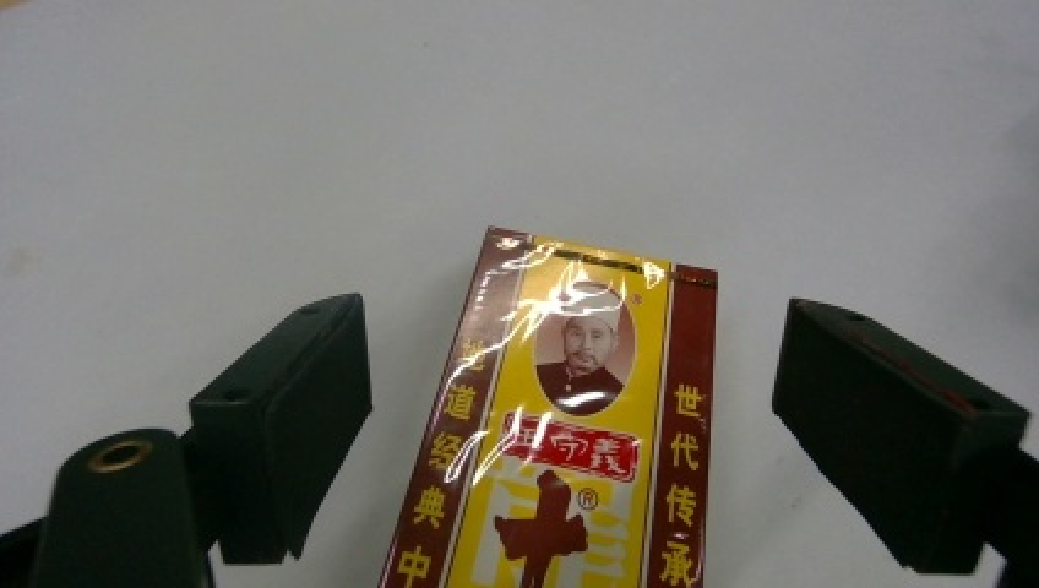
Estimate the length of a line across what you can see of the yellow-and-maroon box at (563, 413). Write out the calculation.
Real size ≈ 5.8 cm
Edges: (433, 407), (710, 421)
Apparent size = sqrt((710 - 433)^2 + (421 - 407)^2) = 277 px
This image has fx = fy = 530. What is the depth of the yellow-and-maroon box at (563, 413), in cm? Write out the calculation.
Depth = focal length * real size / apparent size = 530 * 5.8 / 277 = 11.1 cm
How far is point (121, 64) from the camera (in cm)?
19.0
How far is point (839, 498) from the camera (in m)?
0.13
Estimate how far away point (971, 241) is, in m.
0.17
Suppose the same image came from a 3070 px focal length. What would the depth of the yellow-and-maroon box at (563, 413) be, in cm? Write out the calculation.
Depth = focal length * real size / apparent size = 3070 * 5.8 / 277 = 64.3 cm
